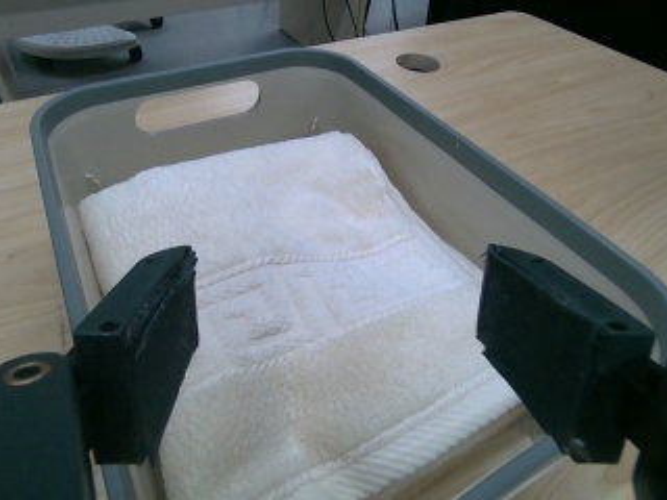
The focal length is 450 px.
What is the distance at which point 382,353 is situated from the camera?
0.177 metres

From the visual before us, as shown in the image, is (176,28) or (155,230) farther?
(176,28)

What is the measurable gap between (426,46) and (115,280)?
487 mm

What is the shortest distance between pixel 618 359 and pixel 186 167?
0.702ft

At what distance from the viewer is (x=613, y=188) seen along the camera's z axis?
373 millimetres

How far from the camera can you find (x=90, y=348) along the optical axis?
0.206ft

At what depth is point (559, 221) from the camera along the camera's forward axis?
201mm

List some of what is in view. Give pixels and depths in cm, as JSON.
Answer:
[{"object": "white towel", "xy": [286, 282], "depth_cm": 19.0}]

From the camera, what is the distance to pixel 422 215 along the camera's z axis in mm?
271

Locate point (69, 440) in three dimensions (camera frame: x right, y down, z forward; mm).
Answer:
(-30, 22, 49)

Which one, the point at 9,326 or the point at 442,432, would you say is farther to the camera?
the point at 9,326

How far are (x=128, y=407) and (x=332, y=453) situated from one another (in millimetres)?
102

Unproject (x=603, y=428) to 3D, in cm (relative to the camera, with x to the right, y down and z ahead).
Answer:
(4.3, 2.8, 7.5)

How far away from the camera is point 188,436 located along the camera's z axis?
0.138 meters

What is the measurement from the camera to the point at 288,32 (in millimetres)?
1986

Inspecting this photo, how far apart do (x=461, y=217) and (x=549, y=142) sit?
0.726 ft

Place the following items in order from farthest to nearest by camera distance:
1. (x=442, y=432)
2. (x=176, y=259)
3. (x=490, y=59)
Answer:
(x=490, y=59) > (x=442, y=432) > (x=176, y=259)

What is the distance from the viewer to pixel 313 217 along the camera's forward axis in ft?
0.755
